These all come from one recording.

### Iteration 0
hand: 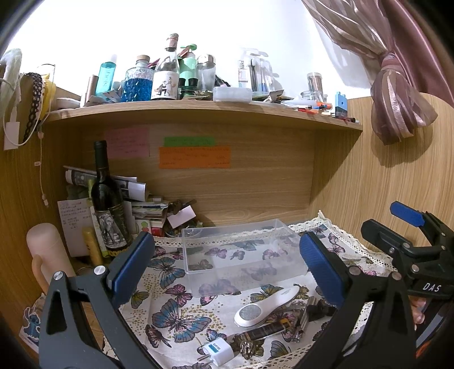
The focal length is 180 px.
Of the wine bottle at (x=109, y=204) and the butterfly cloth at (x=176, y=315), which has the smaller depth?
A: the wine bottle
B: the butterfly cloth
B
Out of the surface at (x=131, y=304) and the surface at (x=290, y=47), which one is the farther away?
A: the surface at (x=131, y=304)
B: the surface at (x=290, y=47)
B
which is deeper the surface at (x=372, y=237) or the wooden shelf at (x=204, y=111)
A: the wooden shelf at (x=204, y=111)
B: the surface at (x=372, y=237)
A
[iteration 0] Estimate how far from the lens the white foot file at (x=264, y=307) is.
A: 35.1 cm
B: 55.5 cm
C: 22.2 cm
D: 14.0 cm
C

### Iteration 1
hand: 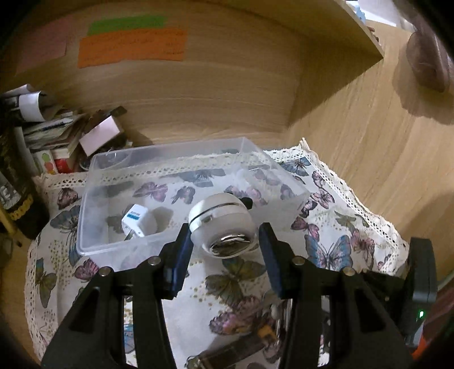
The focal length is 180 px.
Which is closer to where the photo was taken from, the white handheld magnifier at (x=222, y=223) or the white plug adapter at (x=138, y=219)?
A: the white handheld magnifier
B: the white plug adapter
A
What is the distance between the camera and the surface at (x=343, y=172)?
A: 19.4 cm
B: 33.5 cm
B
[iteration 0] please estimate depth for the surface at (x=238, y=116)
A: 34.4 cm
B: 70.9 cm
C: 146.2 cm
A
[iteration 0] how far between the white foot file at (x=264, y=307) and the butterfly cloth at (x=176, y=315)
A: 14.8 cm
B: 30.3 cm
A

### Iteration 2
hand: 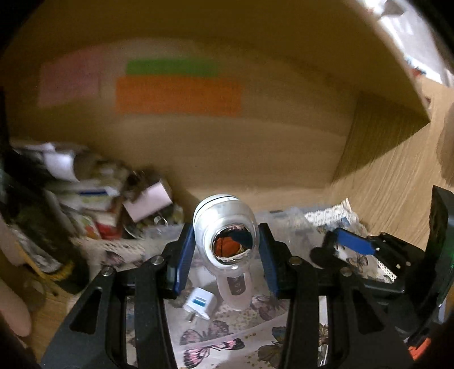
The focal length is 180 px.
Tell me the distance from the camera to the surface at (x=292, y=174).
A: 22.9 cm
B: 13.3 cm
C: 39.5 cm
C

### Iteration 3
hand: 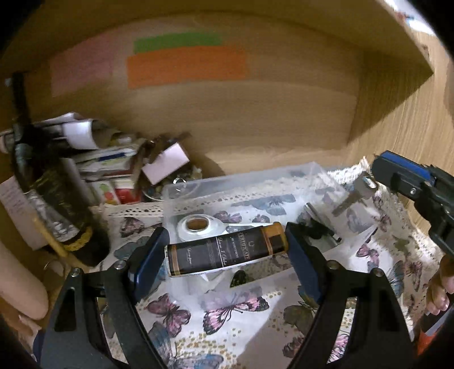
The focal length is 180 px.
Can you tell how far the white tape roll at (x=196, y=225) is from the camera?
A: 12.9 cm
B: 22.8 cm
B
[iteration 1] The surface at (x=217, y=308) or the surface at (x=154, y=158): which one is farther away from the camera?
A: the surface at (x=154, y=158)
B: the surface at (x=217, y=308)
A
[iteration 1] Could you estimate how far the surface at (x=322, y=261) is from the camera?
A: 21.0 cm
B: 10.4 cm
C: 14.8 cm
A
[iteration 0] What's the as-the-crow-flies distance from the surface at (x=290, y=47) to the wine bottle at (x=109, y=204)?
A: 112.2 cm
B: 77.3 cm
B
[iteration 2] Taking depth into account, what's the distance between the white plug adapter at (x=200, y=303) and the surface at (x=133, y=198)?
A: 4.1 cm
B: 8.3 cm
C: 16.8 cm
C
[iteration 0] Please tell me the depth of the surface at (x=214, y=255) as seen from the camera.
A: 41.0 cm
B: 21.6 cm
A
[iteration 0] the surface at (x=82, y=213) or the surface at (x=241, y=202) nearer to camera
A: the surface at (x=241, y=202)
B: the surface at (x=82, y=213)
B
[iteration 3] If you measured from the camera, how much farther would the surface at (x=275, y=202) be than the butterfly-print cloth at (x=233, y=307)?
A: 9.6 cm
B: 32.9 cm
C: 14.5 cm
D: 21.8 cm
C
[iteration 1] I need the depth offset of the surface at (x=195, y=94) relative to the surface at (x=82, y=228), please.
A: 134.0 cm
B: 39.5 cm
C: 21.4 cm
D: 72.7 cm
C
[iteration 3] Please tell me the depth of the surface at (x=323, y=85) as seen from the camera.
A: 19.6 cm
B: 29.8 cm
B
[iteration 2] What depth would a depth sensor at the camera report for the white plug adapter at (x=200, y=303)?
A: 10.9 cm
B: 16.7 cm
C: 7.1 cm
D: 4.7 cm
B
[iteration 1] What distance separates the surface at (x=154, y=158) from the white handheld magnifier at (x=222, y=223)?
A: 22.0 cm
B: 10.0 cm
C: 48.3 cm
A
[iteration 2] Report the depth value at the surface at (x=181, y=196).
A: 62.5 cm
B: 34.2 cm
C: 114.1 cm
B
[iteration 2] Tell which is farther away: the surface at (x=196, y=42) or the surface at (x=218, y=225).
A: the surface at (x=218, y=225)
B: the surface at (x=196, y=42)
B
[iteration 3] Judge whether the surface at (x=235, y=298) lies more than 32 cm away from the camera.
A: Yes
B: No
B
